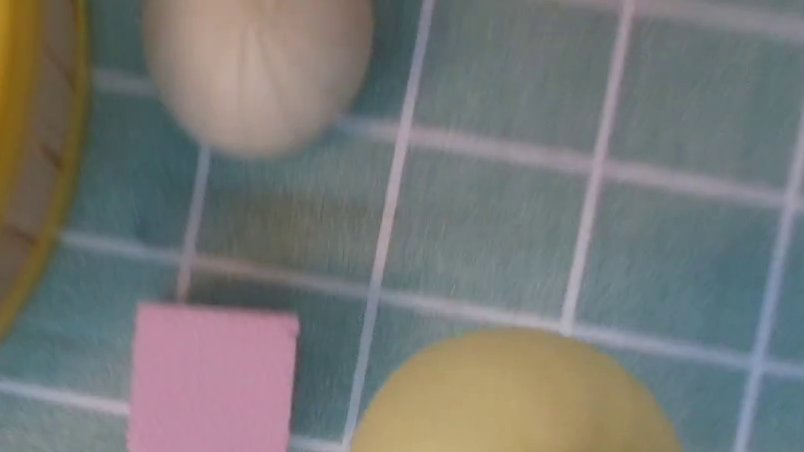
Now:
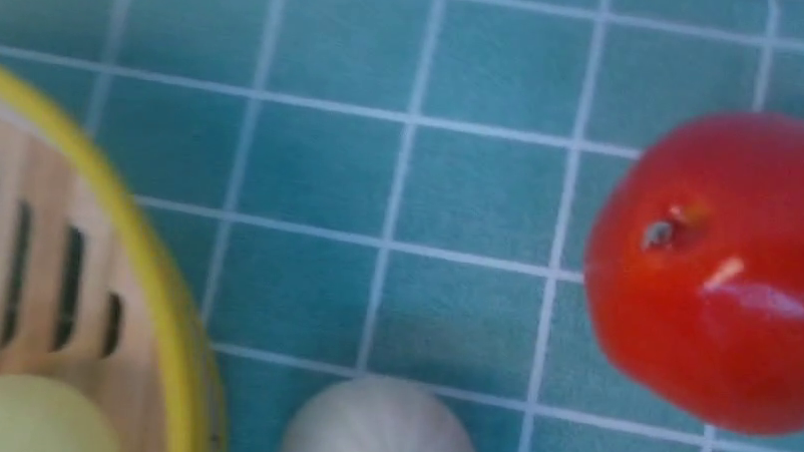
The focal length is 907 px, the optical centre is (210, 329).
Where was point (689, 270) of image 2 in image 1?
out of view
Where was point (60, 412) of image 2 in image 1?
out of view
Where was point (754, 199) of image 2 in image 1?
out of view
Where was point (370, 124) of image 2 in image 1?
out of view
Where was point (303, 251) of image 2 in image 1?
out of view
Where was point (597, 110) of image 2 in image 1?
out of view
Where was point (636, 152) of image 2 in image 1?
out of view
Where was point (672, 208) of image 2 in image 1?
out of view
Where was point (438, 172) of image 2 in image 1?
out of view
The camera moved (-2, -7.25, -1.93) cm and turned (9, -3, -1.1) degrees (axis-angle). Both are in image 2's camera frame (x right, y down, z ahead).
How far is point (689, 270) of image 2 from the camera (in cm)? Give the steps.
Match in image 1: out of view, so can't triangulate
Depth by eye ≈ 19.1 cm
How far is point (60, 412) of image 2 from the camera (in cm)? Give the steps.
Match in image 1: out of view, so can't triangulate
Depth by eye ≈ 21.2 cm
